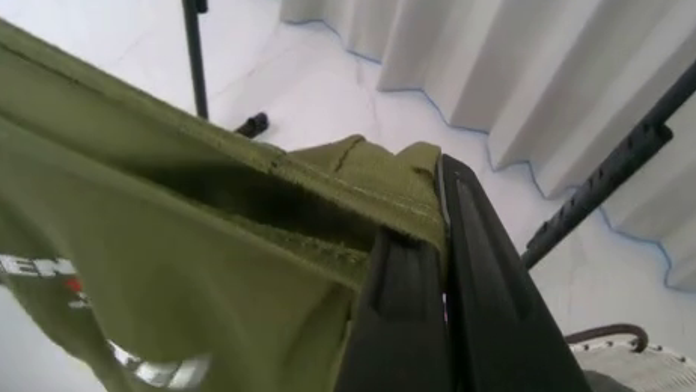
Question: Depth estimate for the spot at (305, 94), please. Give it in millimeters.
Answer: Roughly 1445 millimeters.

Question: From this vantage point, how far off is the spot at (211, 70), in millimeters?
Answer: Roughly 1434 millimeters.

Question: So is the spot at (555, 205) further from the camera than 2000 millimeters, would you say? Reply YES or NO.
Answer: NO.

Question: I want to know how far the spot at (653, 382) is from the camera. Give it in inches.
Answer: Roughly 28.2 inches.

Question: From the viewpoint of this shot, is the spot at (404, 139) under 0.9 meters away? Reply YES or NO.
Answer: NO.

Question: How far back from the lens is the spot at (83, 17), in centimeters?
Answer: Roughly 146.6 centimeters.

